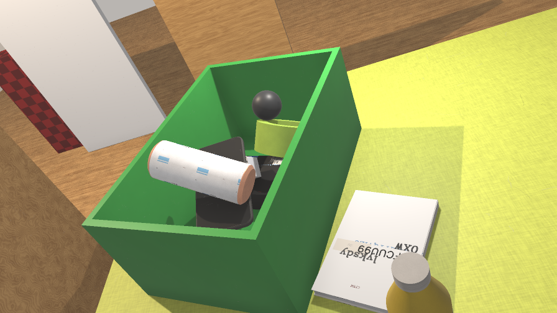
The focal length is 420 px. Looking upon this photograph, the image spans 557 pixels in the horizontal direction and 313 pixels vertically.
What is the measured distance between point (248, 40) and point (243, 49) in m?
0.055

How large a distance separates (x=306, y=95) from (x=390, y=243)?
0.312m

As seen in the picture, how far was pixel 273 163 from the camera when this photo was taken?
0.723 m

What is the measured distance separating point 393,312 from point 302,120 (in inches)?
10.73

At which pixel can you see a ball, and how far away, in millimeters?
(266, 105), 682 millimeters

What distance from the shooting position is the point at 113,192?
1.907ft

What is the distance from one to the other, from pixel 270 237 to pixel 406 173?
11.76 inches

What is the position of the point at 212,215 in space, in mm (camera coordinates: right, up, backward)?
(-88, -79, -561)

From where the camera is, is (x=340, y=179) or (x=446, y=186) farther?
(x=340, y=179)

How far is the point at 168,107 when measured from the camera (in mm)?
2814

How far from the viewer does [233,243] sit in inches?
17.70

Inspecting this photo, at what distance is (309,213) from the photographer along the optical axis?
0.556 metres

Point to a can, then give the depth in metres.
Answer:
(201, 171), 0.530 metres

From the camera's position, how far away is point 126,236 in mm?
527

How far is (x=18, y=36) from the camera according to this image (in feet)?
7.266

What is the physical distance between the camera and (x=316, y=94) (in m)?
0.597

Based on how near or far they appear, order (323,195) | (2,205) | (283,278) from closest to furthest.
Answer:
1. (283,278)
2. (323,195)
3. (2,205)

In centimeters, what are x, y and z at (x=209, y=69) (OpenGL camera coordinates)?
(-12.7, 16.2, -78.4)

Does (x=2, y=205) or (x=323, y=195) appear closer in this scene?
(x=323, y=195)
